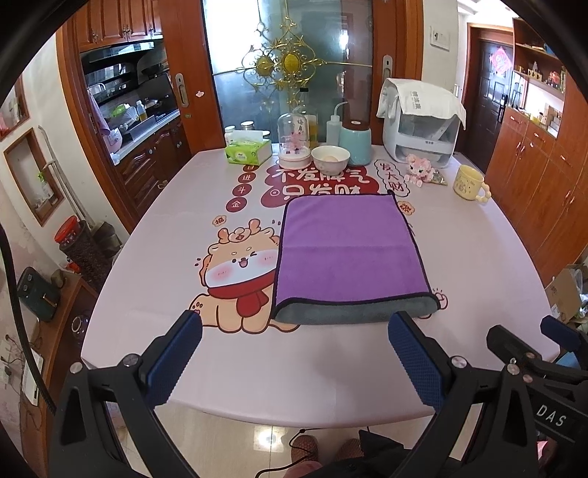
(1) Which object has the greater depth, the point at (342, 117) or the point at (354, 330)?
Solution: Farther: the point at (342, 117)
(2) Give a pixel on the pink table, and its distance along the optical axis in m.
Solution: (147, 279), 0.423 m
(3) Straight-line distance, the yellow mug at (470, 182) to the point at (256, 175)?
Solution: Looks like 0.665 m.
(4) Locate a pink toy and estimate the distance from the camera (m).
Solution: (419, 173), 0.568 m
